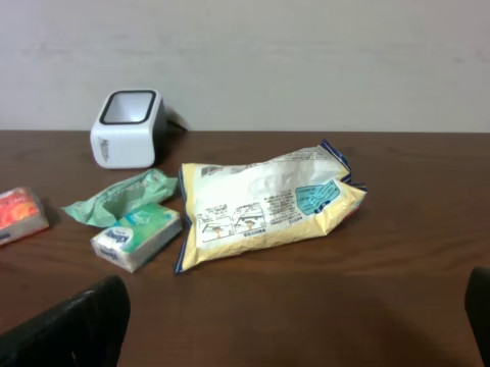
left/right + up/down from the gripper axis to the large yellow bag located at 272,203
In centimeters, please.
2.0 centimeters to the left; 8.6 centimeters down
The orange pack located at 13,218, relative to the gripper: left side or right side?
left
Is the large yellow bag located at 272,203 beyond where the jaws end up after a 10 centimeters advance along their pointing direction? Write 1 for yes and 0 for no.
1
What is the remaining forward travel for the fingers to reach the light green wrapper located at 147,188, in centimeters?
approximately 28.2 centimeters
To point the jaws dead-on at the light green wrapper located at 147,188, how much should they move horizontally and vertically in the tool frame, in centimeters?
17.3 centimeters to the left; 9.9 centimeters down
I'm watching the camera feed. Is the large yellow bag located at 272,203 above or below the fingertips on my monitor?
above
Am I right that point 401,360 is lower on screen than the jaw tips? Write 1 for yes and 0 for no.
1
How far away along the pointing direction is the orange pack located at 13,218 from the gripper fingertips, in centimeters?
approximately 22.3 centimeters
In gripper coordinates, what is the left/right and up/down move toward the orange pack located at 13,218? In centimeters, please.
29.2 centimeters to the left; 10.6 centimeters down
